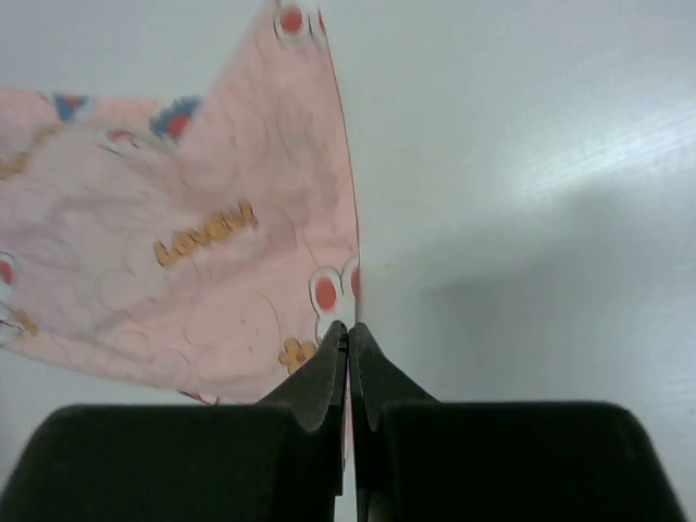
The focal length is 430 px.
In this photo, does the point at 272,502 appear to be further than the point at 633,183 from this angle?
No

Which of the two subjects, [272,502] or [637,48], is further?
[637,48]

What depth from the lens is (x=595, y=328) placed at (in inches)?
8.86

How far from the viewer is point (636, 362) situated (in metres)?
0.218

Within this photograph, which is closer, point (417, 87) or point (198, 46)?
point (417, 87)

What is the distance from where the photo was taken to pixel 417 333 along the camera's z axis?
27.3cm

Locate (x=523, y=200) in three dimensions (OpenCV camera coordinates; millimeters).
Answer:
(93, -35, 234)

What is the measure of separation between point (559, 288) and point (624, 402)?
0.068 meters

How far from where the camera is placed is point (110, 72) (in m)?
0.375

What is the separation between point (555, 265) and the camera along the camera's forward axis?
0.230m

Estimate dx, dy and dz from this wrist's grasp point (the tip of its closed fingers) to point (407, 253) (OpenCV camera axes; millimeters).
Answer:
(36, -30, 120)

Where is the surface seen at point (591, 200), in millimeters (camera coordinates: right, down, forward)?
(122, -33, 218)

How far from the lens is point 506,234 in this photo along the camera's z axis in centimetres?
24.0

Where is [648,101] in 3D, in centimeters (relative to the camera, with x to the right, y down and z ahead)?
(14.1, -7.8, 20.2)

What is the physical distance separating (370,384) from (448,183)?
18.6cm

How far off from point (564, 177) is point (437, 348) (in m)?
0.122

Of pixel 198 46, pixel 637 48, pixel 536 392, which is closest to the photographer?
pixel 637 48

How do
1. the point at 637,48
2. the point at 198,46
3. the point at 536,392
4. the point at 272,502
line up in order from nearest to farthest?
1. the point at 272,502
2. the point at 637,48
3. the point at 536,392
4. the point at 198,46

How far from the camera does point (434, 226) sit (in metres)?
0.259

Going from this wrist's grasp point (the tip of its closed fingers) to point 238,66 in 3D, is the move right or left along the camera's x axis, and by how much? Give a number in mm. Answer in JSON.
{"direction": "left", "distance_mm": 80}

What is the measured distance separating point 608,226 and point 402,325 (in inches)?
5.09

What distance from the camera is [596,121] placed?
0.700ft

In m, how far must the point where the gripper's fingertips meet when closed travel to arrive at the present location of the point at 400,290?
0.130

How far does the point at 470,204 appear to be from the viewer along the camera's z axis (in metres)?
0.247

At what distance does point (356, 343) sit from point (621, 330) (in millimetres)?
172

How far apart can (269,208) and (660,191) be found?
0.742 feet

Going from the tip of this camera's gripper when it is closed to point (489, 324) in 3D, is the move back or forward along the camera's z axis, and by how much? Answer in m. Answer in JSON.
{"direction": "forward", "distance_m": 0.102}
